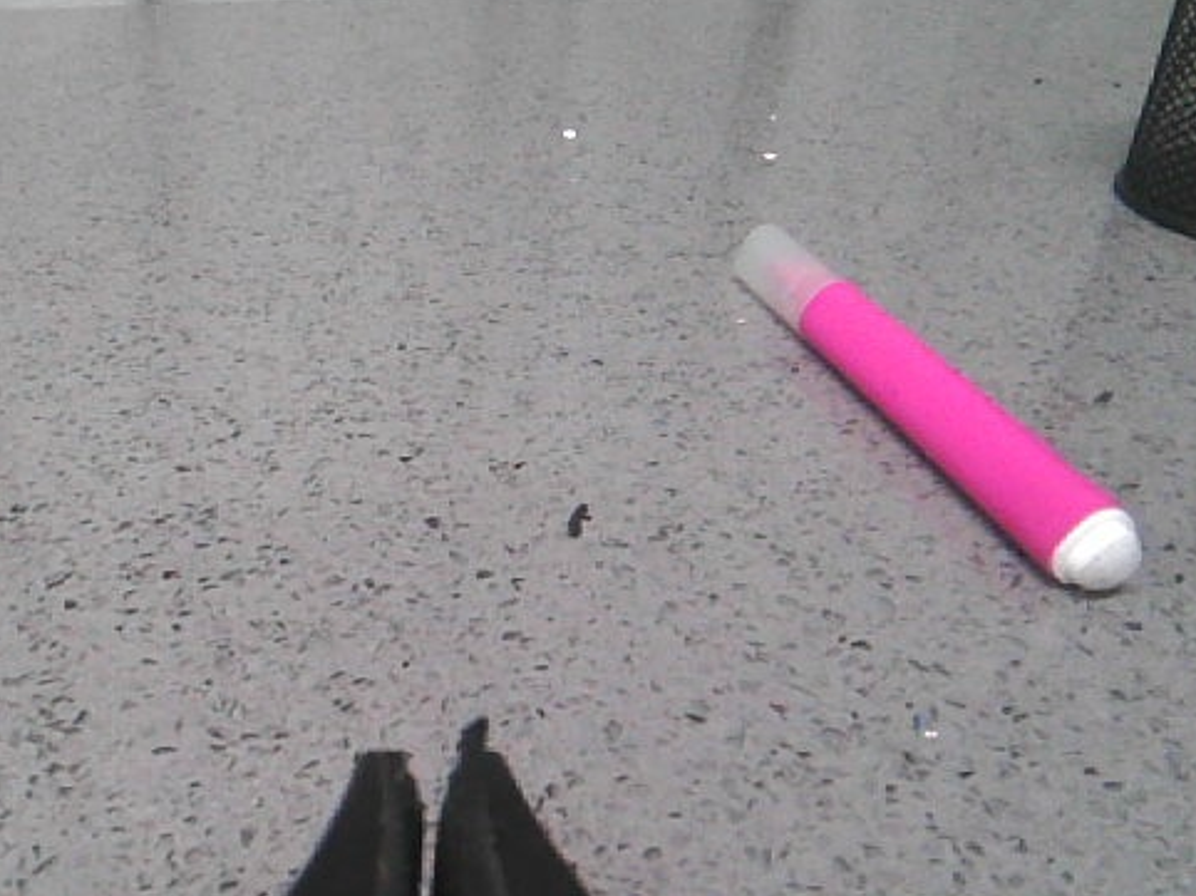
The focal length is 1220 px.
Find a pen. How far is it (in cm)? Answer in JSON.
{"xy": [1055, 510], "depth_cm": 20.9}
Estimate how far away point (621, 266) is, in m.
0.33
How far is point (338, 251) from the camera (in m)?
0.34
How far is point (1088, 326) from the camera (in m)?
0.29
